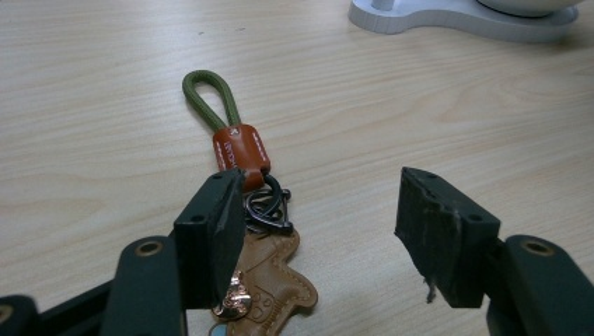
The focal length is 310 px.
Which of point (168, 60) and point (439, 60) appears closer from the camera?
point (168, 60)

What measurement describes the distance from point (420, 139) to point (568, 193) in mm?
84

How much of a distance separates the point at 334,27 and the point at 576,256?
0.24 meters

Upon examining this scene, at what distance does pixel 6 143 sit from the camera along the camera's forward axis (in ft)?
0.52

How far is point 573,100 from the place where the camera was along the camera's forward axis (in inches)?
9.08

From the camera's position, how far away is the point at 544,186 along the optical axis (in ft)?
0.56

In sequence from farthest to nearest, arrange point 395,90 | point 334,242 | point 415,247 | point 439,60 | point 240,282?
point 439,60
point 395,90
point 334,242
point 240,282
point 415,247

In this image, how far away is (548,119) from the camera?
0.696 ft

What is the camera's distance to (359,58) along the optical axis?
0.798ft

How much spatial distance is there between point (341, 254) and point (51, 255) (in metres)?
0.12

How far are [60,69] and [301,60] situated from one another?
0.17 meters

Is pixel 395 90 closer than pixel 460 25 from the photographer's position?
Yes

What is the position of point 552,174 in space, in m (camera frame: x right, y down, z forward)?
(0.150, 0.004, 0.177)

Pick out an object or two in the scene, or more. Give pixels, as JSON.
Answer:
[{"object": "keychain", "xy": [241, 174]}]

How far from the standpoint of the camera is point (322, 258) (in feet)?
0.43

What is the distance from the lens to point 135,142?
166 millimetres

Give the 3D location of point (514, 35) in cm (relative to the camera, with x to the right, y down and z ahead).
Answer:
(20.4, -12.4, 28.2)

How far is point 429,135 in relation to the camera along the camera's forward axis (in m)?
0.19
